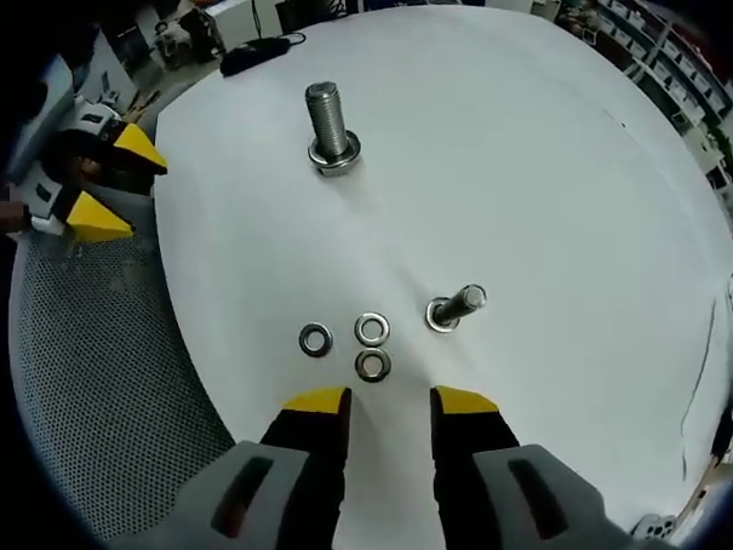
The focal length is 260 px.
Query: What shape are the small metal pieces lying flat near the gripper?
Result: Flat rings
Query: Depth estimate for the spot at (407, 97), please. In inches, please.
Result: The depth is 7.7 in.
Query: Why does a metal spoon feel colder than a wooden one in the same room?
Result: Metal conducts heat away from your hand faster than wood does.
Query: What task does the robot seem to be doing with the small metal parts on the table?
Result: It seems to be picking up metal washers and placing them over upright bolts.
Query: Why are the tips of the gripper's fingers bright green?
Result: They aren't green; the tips of the gripper's fingers are yellow.
